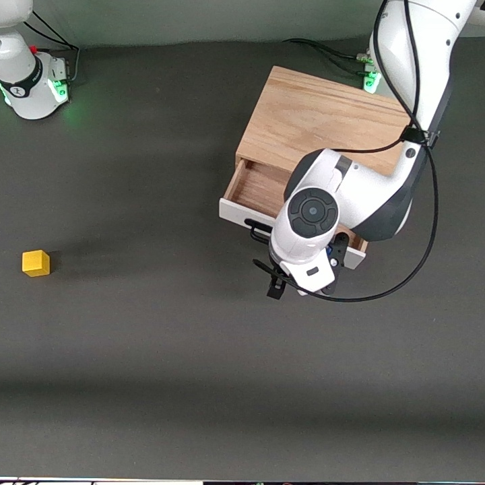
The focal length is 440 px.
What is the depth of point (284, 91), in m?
1.007
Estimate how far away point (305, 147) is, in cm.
95.7
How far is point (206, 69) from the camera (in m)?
1.292
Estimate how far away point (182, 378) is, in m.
1.001
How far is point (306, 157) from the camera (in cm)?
66.6
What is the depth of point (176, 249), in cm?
111.1
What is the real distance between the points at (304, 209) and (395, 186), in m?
0.147
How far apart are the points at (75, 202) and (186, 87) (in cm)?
46.2
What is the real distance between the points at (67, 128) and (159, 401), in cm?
78.3
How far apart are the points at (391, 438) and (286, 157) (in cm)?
64.2
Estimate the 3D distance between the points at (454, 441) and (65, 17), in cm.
146.1
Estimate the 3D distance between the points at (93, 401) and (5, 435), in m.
0.204
